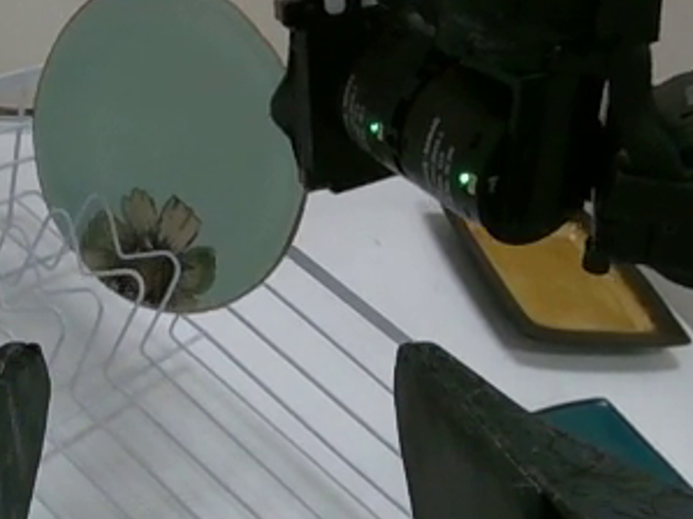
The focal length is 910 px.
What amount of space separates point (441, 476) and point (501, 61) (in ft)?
0.651

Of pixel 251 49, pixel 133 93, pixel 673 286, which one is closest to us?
pixel 251 49

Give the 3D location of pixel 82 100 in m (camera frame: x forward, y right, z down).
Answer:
(0.535, -0.160, -0.096)

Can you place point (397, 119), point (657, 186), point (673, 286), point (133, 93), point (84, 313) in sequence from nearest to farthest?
1. point (657, 186)
2. point (397, 119)
3. point (133, 93)
4. point (84, 313)
5. point (673, 286)

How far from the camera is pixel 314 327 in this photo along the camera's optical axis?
0.679m

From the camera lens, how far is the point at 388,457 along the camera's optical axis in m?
0.613

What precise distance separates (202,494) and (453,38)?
327 millimetres

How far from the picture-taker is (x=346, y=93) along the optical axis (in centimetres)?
37.3

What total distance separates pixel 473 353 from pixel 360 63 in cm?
41.2

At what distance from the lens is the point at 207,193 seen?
0.514 m

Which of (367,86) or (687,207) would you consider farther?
(367,86)

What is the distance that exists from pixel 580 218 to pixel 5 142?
1.710 ft

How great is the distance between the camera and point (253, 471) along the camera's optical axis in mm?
556

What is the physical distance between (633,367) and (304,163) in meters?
0.520

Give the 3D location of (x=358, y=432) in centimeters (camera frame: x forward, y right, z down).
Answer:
(61.8, 0.7, 11.7)

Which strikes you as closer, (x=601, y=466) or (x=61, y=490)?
(x=601, y=466)

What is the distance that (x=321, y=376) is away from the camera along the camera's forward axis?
2.116ft

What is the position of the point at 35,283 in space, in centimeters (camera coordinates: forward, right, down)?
(59.7, -21.1, 1.6)

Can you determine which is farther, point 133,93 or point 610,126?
point 133,93

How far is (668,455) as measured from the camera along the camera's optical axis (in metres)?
0.744

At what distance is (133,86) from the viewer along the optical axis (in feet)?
1.699

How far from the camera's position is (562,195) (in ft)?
1.025

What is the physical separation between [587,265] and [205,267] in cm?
26.3
